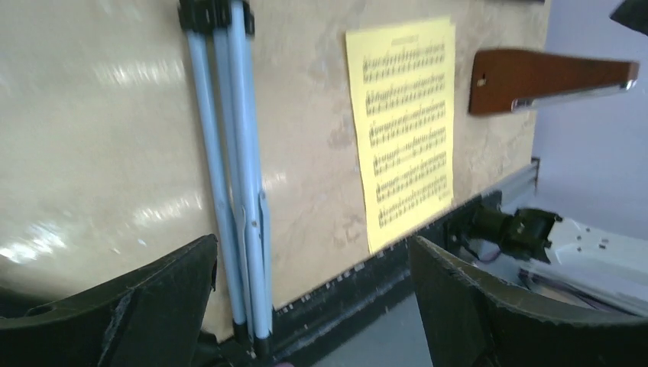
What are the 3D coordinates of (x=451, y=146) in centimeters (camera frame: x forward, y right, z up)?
(55.3, 20.7, 6.7)

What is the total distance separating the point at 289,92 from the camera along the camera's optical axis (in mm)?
342

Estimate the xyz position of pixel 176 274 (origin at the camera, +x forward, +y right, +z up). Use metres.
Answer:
(0.105, -0.049, -0.029)

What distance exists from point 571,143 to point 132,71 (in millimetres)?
845

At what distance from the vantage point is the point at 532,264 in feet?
2.712

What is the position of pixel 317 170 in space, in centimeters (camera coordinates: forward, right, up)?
(38.9, -1.4, 1.9)

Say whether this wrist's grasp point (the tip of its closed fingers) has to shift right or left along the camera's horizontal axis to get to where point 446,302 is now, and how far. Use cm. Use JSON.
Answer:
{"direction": "right", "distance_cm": 4.4}

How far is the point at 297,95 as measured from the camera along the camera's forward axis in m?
0.349

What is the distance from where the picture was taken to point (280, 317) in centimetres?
39.9

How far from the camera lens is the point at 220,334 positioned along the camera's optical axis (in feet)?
1.150

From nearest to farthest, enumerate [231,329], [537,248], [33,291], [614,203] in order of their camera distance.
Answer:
1. [33,291]
2. [231,329]
3. [537,248]
4. [614,203]

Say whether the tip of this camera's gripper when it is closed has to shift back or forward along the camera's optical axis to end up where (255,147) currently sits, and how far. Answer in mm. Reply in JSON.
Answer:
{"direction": "forward", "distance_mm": 136}

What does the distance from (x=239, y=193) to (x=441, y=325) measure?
221 mm

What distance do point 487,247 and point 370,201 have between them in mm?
357

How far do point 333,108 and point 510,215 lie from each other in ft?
1.361

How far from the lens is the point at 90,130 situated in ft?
0.806

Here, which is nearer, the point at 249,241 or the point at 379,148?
the point at 249,241

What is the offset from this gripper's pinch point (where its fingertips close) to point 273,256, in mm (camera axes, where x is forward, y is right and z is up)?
(229, -55, -56)

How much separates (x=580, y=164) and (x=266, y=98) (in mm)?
744

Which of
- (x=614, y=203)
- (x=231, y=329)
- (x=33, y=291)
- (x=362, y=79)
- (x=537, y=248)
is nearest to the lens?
(x=33, y=291)

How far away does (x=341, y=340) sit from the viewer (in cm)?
47.4

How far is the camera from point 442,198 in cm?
57.1

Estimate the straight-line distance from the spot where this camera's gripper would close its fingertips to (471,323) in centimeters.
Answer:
7.9

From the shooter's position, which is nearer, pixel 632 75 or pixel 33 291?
pixel 33 291

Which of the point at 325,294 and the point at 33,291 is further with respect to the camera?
the point at 325,294

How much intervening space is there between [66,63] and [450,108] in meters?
0.484

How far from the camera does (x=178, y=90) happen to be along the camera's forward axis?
27.7 cm
